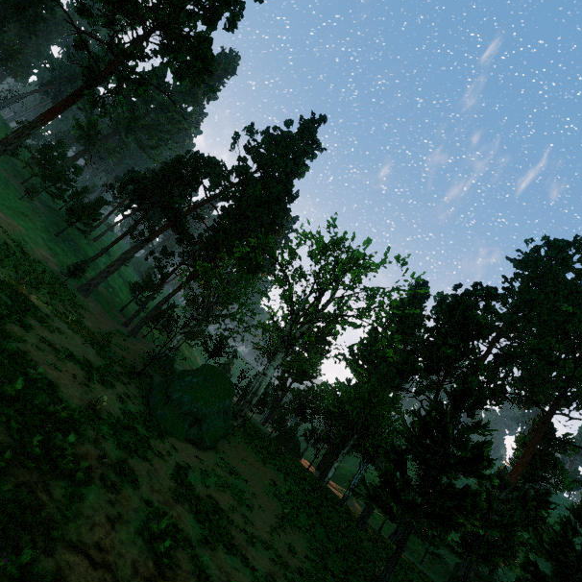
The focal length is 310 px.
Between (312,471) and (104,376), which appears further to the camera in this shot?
(312,471)

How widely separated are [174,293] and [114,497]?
32.4 metres

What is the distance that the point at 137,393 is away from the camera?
21317 millimetres

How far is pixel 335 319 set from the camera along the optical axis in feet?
87.4

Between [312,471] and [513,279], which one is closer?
[312,471]

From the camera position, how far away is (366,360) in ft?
180

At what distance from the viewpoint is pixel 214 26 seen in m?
32.1

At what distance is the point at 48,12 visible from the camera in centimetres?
6077

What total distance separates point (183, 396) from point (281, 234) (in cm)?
3005

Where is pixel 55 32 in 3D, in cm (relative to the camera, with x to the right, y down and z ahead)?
(-5778, -6336, 7659)

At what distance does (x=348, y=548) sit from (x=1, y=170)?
61665mm

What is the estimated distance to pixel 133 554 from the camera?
8.08 meters

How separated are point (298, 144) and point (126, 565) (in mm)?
49665

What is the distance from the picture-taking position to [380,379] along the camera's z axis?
3790 cm

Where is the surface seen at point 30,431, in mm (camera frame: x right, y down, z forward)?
(-7304, 3938, 8546)

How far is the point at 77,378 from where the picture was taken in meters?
14.3

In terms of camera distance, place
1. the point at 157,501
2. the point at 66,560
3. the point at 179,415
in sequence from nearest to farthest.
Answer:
the point at 66,560 < the point at 157,501 < the point at 179,415

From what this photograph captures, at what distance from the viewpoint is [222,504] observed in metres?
15.5

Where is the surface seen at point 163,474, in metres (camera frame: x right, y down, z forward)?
(-5.56, 8.02, 13.26)

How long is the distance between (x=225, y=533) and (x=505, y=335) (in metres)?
52.3

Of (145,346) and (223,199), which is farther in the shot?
(223,199)

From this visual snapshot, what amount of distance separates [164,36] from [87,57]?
884 cm

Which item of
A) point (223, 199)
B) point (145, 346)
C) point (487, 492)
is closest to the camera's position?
point (487, 492)
